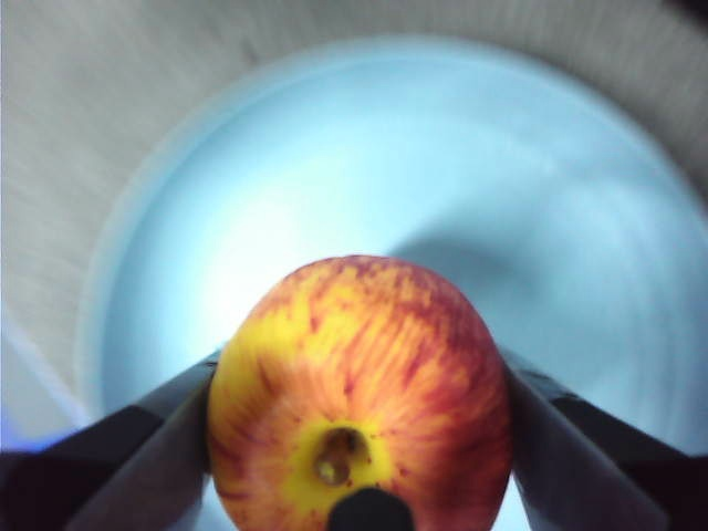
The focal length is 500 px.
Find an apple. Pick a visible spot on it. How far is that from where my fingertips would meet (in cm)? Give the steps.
Where the fingertips would meet: at (362, 360), depth ≈ 13.4 cm
Apple: at (360, 378), depth ≈ 9.0 cm
Ahead = object depth − fingertip depth = 9.0 − 13.4 = -4.4 cm
Right of the fingertips ≈ 0.0 cm
Down from the fingertips ≈ -0.5 cm
Distance = √(ahead² + right² + down²) = √((-4.4)² + 0.0² + (-0.5)²) = 4.4 cm
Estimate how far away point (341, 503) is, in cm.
6.3
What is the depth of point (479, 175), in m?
0.171
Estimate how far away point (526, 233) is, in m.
0.167
